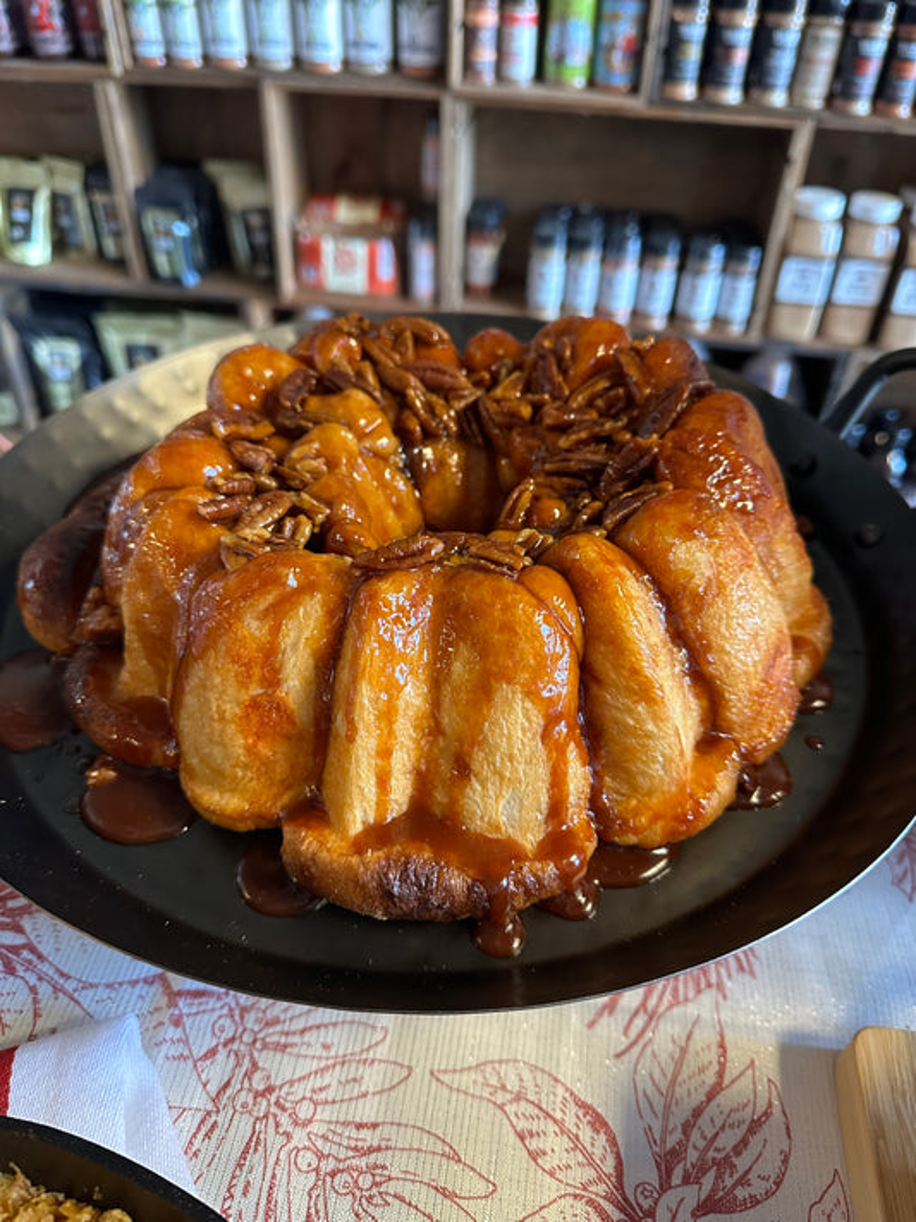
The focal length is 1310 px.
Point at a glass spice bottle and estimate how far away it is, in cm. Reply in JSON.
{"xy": [806, 263], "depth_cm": 118.3}
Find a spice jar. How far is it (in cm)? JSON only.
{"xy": [861, 267], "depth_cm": 118.1}
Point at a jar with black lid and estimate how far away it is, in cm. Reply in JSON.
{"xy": [657, 272], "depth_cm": 120.9}
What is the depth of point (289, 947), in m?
0.646
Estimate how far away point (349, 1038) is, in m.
0.682
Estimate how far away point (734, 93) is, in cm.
111.0
